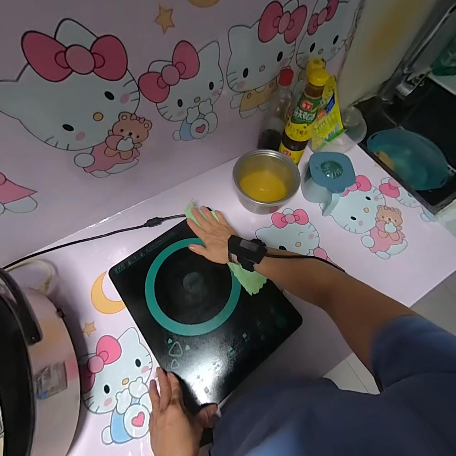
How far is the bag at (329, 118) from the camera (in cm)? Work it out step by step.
Opposite edges: (334, 76), (313, 151)
Real span: about 22.7 cm
Span in the image = sqrt((334 - 313)^2 + (151 - 76)^2) = 78 px
Focal length: about 220 px
Distance = focal length * real span / span in the image = 220 * 22.7 / 78 = 64.0 cm
